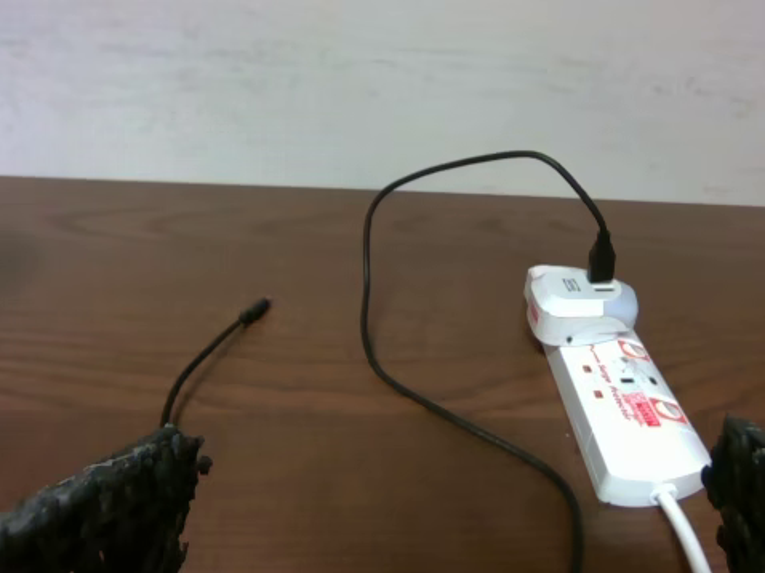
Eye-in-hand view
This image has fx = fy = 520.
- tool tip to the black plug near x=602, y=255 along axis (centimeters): 24.6
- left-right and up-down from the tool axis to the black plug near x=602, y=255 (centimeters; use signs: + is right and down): 10.4, 5.1
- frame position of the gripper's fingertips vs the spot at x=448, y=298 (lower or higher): lower
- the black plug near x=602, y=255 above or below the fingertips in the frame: above
